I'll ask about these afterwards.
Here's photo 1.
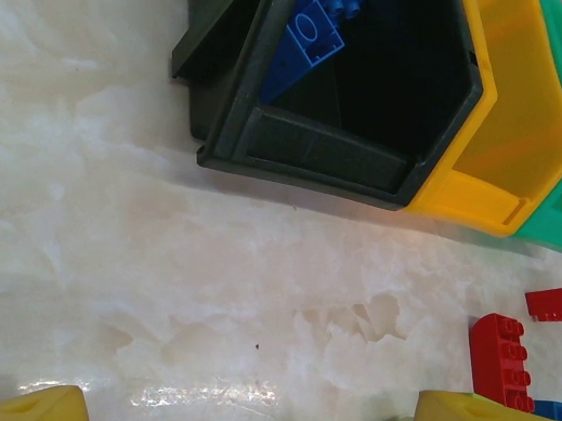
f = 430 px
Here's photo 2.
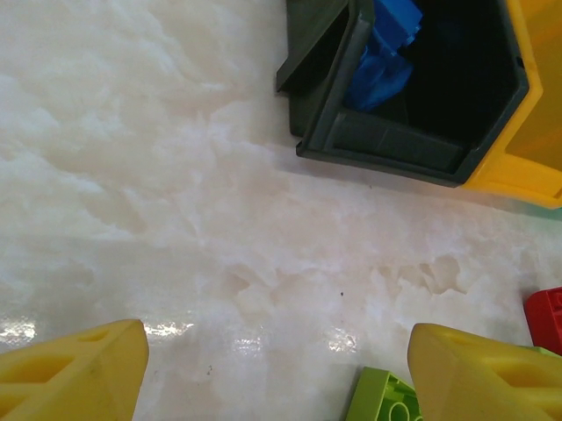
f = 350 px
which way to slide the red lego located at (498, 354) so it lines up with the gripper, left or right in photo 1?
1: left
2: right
1
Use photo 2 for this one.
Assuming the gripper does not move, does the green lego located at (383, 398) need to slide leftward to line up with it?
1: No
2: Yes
2
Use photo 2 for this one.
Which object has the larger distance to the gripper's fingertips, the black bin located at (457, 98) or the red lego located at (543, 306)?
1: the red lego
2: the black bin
1
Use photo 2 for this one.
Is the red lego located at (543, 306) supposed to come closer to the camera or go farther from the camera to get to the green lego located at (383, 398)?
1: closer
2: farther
1
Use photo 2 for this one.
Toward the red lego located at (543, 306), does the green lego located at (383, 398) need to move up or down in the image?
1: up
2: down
1
